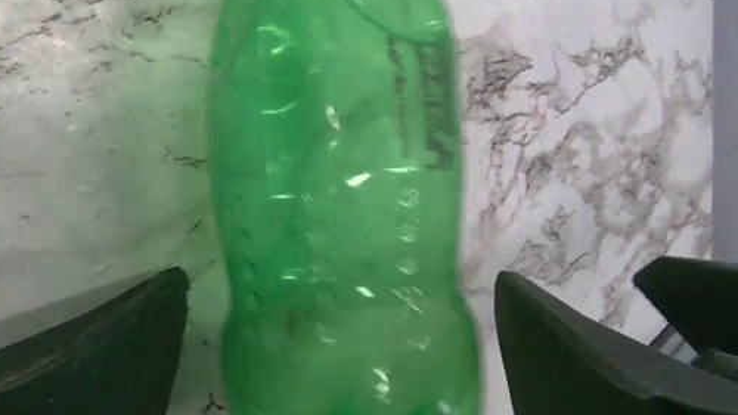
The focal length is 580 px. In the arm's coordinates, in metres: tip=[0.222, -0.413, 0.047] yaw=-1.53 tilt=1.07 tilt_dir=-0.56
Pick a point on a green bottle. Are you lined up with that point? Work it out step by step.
Green bottle: pixel (352, 365)
Spot straight below the gripper: (338, 284)
Gap right in the picture ~ -0.019 m, after correcting for the viewing angle (in raw pixels, the point is right of the landing spot)
Gap up in the picture ~ -0.011 m
Picture right, in the arm's axes = (cos(yaw), sin(yaw)) = (cos(-1.53), sin(-1.53)) = (0.041, -0.999)
Picture up, in the arm's axes = (-sin(yaw), cos(yaw)) = (0.999, 0.041)
Move = gap right * picture right + gap up * picture up = -0.019 * (0.041, -0.999) + (-0.011) * (0.999, 0.041) = (-0.012, 0.019) m
Target = tip + move = (0.222, -0.413) + (-0.012, 0.019) = (0.210, -0.394) m
Distance to move = sqrt((-0.012)**2 + 0.019**2) = 0.022 m
Lined up (within 0.02 m)? 0.022 >= 0.02, so no
